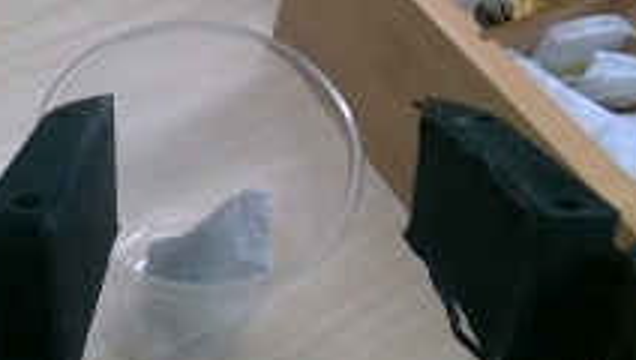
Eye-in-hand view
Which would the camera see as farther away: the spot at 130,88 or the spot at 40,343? The spot at 130,88
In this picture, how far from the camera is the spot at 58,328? About 2.8 inches
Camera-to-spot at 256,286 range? About 5.0 inches
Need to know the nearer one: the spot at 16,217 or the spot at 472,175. The spot at 16,217
